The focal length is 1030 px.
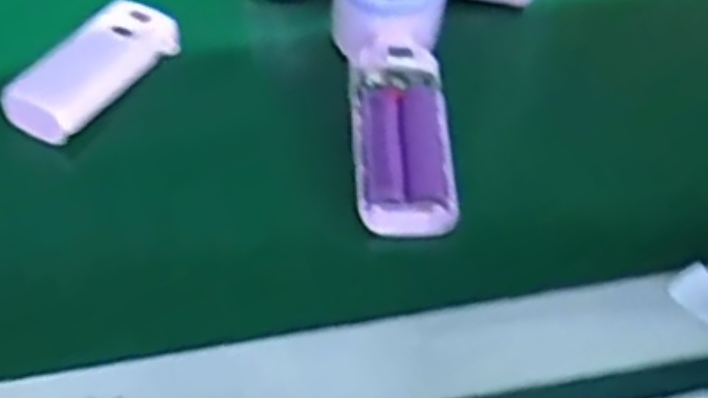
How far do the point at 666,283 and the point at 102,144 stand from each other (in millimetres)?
320

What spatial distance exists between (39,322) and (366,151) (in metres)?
0.244

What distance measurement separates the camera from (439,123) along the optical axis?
503 millimetres

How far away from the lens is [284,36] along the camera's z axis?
2.011ft

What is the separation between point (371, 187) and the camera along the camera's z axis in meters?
0.485

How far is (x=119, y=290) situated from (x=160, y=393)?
0.195m

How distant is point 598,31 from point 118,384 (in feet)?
2.073

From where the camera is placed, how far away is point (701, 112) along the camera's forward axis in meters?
0.890

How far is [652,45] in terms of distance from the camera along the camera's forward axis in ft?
2.959

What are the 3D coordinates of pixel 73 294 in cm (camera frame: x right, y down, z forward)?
(-16.7, 5.7, 60.3)

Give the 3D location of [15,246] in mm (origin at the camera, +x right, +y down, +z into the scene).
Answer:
(-202, 28, 598)

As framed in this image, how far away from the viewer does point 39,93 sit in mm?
498

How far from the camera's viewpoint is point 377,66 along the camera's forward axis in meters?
0.515

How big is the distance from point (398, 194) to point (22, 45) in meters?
0.276

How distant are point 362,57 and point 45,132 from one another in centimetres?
16.4

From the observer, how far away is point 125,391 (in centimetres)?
41.8

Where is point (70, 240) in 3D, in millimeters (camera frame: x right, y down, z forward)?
(-168, 25, 598)

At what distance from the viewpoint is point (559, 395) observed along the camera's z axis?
423mm
